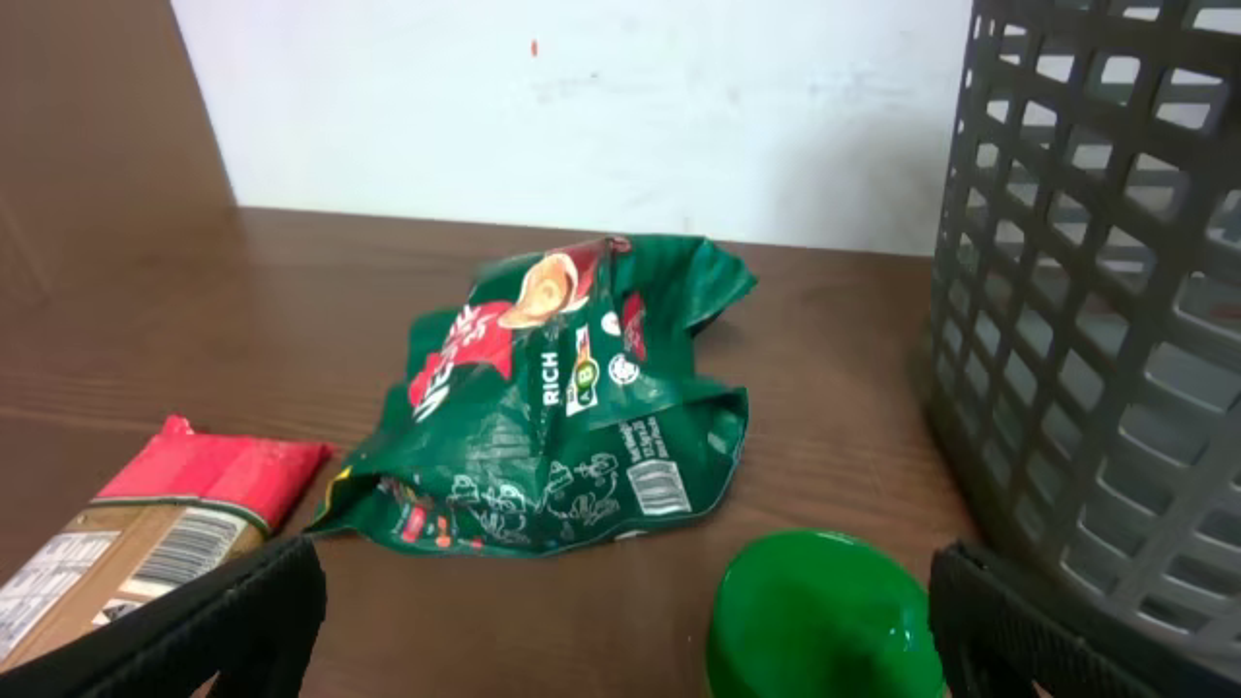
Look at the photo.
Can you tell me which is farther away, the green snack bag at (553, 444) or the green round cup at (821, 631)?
I'd go with the green snack bag.
